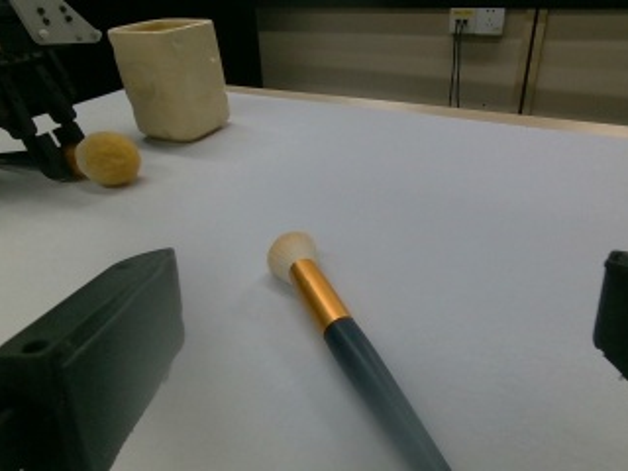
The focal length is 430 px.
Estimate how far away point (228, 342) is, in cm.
20.8
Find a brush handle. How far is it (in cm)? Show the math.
Location: (366, 367)
Edges: (371, 408), (399, 390)
Span in pixels = √((399 - 371)² + (408 - 390)²) = 33 px
Physical span ≈ 1.3 cm
Distance = focal length · physical span / span in pixels = 430 · 1.3 / 33 = 16.9 cm
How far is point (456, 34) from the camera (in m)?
1.41
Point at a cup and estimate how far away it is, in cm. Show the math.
Location: (165, 48)
Edges: (127, 89), (223, 70)
Span in pixels = √((223 - 127)² + (89 - 70)²) = 98 px
Physical span ≈ 9.5 cm
Distance = focal length · physical span / span in pixels = 430 · 9.5 / 98 = 41.7 cm
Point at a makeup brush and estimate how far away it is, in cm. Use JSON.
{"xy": [293, 254], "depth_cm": 23.1}
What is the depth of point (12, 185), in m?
0.38
